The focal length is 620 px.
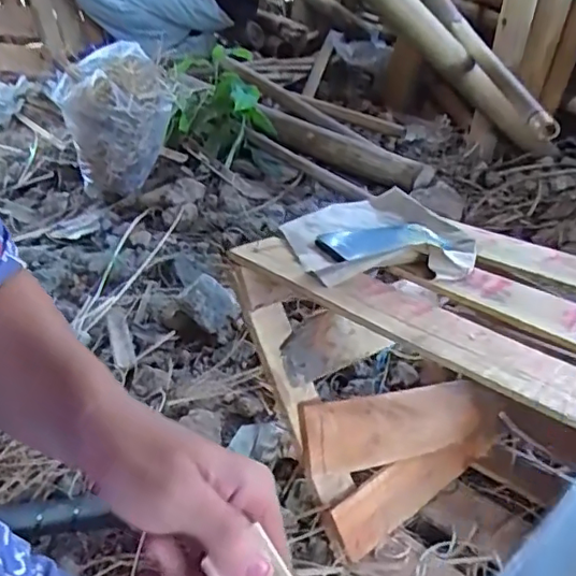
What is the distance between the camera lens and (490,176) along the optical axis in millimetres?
1441

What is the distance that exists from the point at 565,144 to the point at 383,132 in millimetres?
460

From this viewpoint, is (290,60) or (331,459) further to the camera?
(290,60)

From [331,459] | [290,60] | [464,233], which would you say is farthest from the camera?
[290,60]

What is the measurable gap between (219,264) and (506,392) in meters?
0.79

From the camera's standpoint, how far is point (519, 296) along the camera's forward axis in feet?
2.09

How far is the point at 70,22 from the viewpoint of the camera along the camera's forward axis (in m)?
2.09

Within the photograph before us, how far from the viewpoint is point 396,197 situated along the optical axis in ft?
2.74

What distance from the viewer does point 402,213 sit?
80.0cm

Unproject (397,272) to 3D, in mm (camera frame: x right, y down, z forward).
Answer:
(120, -17, 680)

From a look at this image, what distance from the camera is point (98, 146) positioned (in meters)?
1.40

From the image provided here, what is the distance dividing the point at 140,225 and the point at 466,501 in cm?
87.4

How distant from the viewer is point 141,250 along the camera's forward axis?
1288 mm

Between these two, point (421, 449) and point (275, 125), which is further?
point (275, 125)

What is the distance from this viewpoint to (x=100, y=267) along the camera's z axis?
1227mm

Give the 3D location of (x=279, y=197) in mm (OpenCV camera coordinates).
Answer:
(-19, -209, 1423)

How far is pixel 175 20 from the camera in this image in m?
2.12

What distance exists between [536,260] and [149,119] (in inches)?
38.47

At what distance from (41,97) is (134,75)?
0.78m

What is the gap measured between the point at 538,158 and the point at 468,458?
3.077 ft

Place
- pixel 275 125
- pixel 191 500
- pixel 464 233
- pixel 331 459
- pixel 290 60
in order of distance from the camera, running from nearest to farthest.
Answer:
1. pixel 191 500
2. pixel 331 459
3. pixel 464 233
4. pixel 275 125
5. pixel 290 60

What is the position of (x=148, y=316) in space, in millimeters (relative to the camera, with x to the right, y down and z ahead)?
(-245, 50, 1087)

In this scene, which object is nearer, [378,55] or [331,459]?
[331,459]
